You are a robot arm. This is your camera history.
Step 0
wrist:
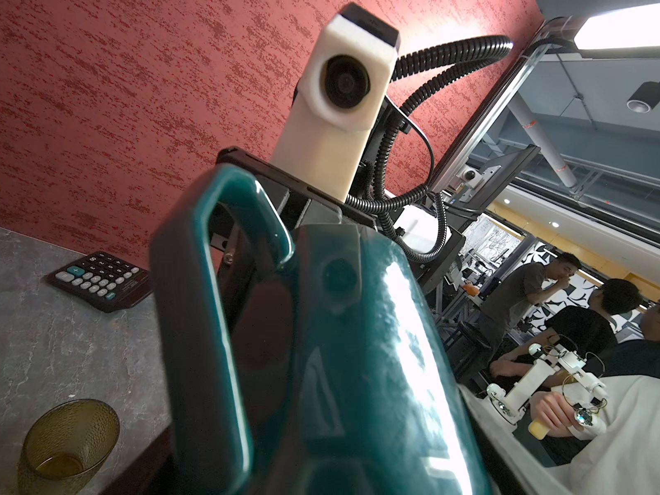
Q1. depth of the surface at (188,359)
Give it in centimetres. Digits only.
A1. 5.2

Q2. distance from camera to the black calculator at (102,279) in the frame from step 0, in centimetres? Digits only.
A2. 50.3

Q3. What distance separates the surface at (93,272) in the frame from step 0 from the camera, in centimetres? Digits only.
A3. 50.7

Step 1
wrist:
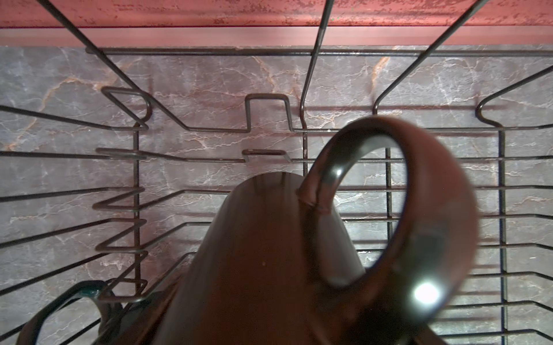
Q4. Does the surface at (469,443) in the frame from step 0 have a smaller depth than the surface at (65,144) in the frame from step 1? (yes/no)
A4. Yes

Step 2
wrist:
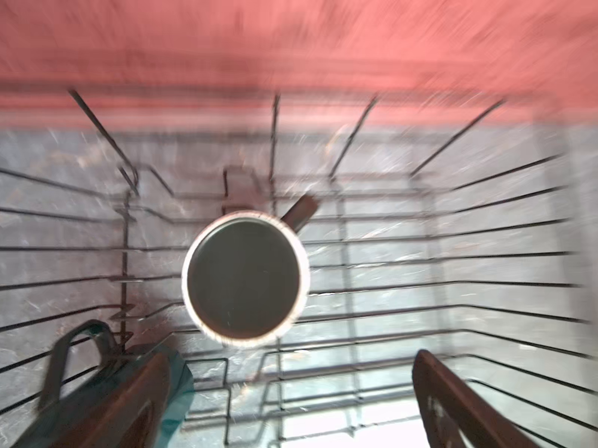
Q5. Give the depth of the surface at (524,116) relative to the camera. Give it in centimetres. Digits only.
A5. 38.8

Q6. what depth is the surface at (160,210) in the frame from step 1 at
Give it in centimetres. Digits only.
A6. 19.1

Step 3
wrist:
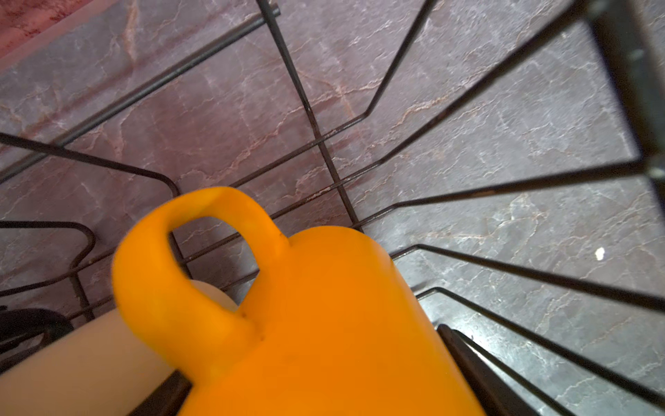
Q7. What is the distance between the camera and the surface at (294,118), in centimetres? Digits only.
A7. 15.9

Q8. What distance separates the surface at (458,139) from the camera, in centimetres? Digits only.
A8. 15.1

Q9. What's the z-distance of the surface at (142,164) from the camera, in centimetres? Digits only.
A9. 17.0

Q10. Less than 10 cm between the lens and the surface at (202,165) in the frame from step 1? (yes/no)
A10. No

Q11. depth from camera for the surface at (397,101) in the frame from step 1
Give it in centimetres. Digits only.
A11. 19.8

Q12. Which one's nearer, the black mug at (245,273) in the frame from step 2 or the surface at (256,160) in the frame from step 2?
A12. black mug at (245,273) in the frame from step 2

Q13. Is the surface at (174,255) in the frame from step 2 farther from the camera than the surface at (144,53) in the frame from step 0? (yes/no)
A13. No

